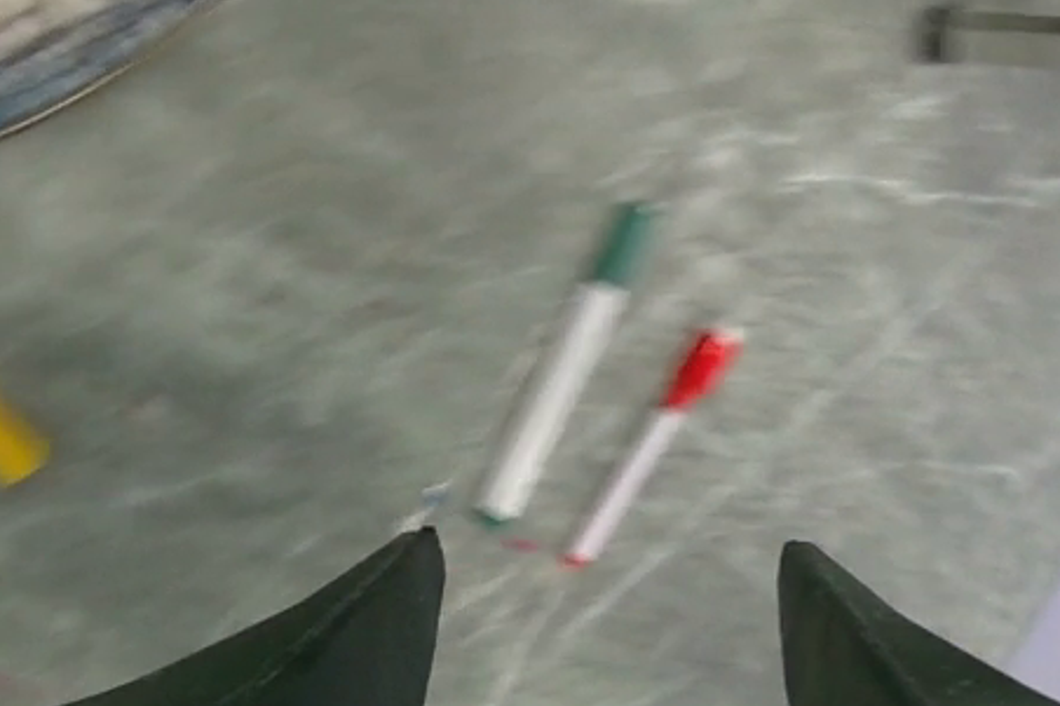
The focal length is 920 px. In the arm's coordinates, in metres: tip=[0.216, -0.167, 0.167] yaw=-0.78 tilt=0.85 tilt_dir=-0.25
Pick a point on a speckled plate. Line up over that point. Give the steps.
Speckled plate: pixel (5, 66)
Where the gripper would land: (240, 319)
Gap right in the image ≈ -0.039 m
Gap up in the image ≈ 0.067 m
Image right, in the arm's axes = (cos(yaw), sin(yaw)) = (cos(-0.78), sin(-0.78)) = (0.711, -0.703)
Image up, in the arm's axes = (-sin(yaw), cos(yaw)) = (0.703, 0.711)
Move = gap right * image right + gap up * image up = -0.039 * (0.711, -0.703) + 0.067 * (0.703, 0.711) = (0.019, 0.075) m
Goal = tip + move = (0.216, -0.167) + (0.019, 0.075) = (0.235, -0.092) m
Length of the move = sqrt(0.019^2 + 0.075^2) = 0.077 m
Lined up to begin with (within 0.02 m)? 0.077 >= 0.02, so no
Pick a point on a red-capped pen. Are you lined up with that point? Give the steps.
Red-capped pen: pixel (721, 345)
Where the gripper would land: (240, 319)
Gap right in the image ≈ 0.169 m
Gap up in the image ≈ -0.048 m
Image right, in the arm's axes = (cos(yaw), sin(yaw)) = (cos(-0.78), sin(-0.78)) = (0.711, -0.703)
Image up, in the arm's axes = (-sin(yaw), cos(yaw)) = (0.703, 0.711)
Move = gap right * image right + gap up * image up = 0.169 * (0.711, -0.703) + (-0.048) * (0.703, 0.711) = (0.086, -0.153) m
Goal = tip + move = (0.216, -0.167) + (0.086, -0.153) = (0.302, -0.320) m
Length of the move = sqrt(0.086^2 + (-0.153)^2) = 0.176 m
Lined up (within 0.02 m)? 0.176 >= 0.02, so no
